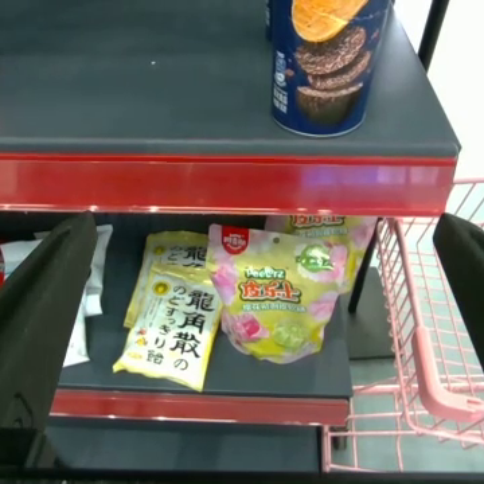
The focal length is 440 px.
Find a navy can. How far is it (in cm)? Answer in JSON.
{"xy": [326, 31], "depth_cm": 24.2}
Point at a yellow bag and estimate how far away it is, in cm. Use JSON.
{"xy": [172, 334], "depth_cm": 63.8}
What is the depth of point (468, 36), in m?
2.490
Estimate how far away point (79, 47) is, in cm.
40.9
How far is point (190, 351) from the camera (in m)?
0.623
